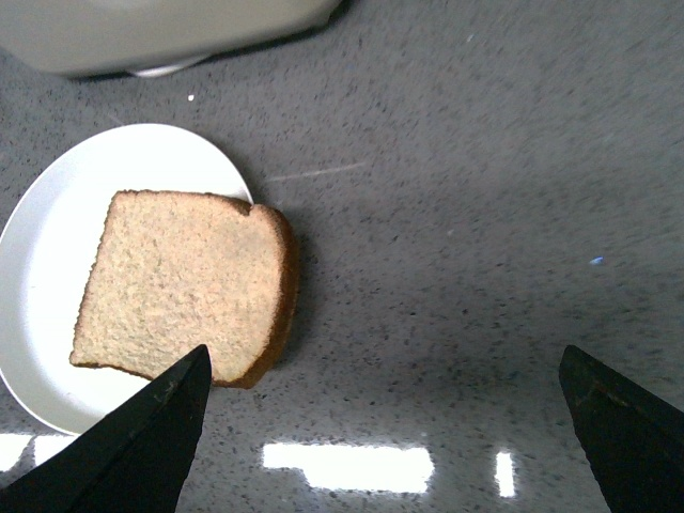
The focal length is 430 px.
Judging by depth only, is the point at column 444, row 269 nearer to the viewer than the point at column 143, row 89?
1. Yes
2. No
1
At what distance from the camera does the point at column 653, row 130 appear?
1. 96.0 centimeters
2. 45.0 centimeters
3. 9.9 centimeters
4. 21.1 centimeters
4
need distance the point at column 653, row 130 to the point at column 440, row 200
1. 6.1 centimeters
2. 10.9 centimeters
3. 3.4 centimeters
2
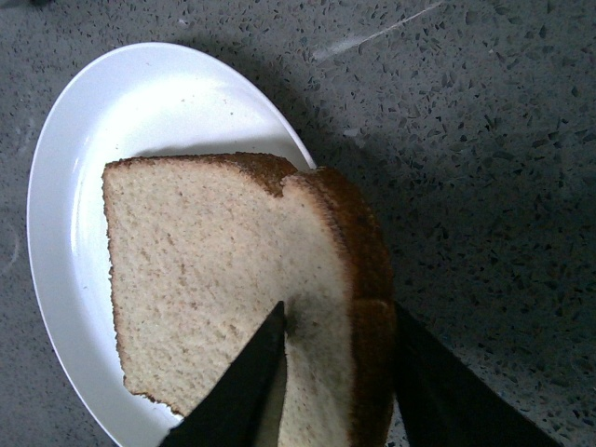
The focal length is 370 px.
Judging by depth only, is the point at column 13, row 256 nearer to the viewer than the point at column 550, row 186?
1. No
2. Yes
1
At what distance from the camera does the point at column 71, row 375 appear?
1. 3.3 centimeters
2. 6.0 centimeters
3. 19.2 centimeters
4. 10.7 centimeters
3
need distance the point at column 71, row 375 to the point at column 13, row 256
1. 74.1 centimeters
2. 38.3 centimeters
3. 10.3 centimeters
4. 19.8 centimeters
3
